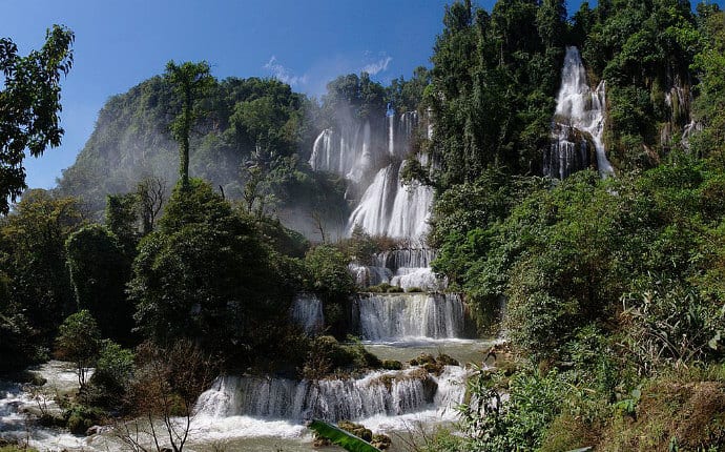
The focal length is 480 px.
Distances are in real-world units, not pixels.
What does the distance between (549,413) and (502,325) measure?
609 centimetres

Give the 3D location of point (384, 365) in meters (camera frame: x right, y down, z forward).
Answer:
(0.68, 4.38, 14.96)

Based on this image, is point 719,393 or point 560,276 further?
point 560,276

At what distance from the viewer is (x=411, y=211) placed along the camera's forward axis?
36562 mm

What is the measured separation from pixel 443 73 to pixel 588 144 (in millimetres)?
14161

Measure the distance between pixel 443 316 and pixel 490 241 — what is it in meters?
3.94

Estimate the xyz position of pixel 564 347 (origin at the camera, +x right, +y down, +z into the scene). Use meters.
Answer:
(4.51, 2.71, 10.62)

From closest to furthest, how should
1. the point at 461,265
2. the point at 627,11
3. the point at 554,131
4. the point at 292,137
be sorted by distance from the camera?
the point at 461,265 < the point at 554,131 < the point at 627,11 < the point at 292,137

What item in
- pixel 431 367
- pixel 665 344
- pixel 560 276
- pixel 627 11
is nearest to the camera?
pixel 665 344

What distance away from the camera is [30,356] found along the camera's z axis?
62.0 ft

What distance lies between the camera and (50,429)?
12.7 m

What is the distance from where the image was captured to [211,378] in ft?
46.8

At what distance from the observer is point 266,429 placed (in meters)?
12.5

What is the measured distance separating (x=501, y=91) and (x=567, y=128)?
20.7 feet

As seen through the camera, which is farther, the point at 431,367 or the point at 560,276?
the point at 431,367

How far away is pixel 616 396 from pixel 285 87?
71.1 meters

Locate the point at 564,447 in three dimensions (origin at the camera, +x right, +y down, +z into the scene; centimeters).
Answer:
(256, 280, 602)

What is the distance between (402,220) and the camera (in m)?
36.7

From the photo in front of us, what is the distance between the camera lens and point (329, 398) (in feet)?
43.4

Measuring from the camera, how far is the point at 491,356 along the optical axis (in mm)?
16500

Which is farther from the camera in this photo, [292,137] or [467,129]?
[292,137]

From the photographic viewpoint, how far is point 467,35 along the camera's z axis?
1645 inches

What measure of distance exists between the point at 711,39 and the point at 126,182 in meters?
55.9
